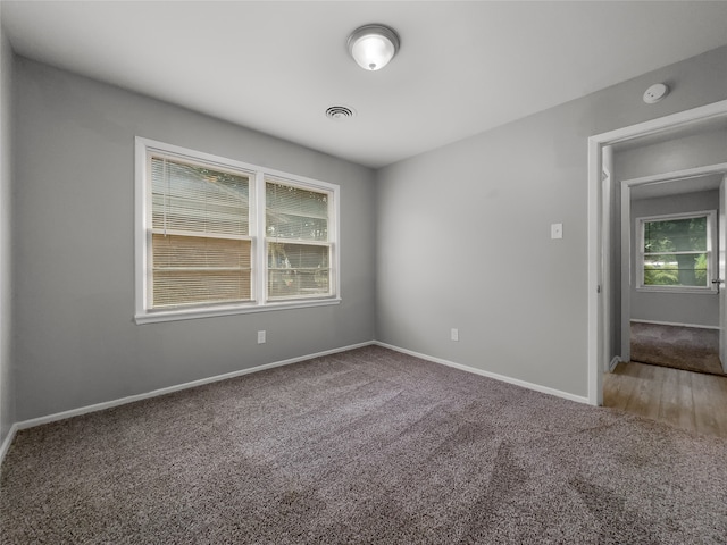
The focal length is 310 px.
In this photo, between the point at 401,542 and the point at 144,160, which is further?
the point at 144,160

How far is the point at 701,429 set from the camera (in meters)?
2.05

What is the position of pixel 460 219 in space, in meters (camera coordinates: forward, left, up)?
(3.35, -1.07, 0.58)

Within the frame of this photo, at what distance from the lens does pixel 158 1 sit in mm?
1633

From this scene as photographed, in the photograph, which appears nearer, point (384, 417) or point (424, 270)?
point (384, 417)

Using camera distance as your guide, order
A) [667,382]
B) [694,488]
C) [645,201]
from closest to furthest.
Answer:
1. [694,488]
2. [667,382]
3. [645,201]

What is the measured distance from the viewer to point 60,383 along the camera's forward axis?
2.18 metres

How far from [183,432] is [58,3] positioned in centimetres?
259

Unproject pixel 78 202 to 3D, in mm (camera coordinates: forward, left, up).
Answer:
(2244, 2091, 513)

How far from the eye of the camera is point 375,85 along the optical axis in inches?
93.7

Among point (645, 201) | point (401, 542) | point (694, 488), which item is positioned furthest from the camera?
point (645, 201)

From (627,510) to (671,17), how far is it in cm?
258

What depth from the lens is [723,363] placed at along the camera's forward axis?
10.6 feet

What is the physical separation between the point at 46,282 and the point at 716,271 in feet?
28.2

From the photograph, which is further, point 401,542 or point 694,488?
point 694,488

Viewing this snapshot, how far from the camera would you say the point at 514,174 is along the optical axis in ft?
9.57

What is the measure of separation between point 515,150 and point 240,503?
3.36m

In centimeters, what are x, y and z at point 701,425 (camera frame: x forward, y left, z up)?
(211, -234, -106)

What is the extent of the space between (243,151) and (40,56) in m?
1.43

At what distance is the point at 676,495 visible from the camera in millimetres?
1452

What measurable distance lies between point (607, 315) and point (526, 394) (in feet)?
4.65

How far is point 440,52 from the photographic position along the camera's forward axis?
79.4 inches

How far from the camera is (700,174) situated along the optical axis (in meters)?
3.17
